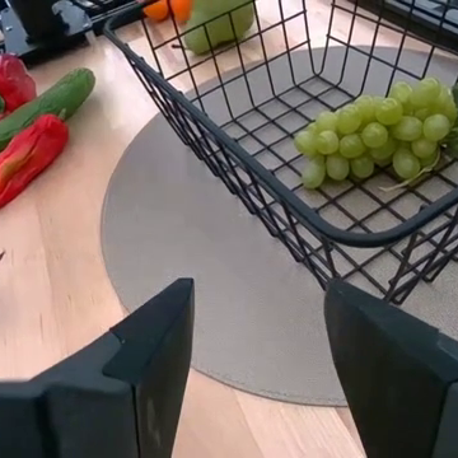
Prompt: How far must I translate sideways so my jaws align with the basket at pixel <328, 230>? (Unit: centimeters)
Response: right by 2.2 cm

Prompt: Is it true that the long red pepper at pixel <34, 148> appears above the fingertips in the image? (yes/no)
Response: yes

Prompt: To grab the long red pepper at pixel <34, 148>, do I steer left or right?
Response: left

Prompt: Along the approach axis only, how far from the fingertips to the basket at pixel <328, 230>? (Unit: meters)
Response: approximately 0.030 m

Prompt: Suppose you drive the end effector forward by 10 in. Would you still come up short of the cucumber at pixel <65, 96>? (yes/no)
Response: yes

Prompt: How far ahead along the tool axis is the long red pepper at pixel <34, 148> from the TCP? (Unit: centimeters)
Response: approximately 29.8 cm

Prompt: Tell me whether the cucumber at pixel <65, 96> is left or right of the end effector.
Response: left

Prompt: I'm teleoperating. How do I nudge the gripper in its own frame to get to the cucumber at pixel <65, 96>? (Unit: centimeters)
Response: left by 18.9 cm, up by 3.7 cm, forward by 37.0 cm

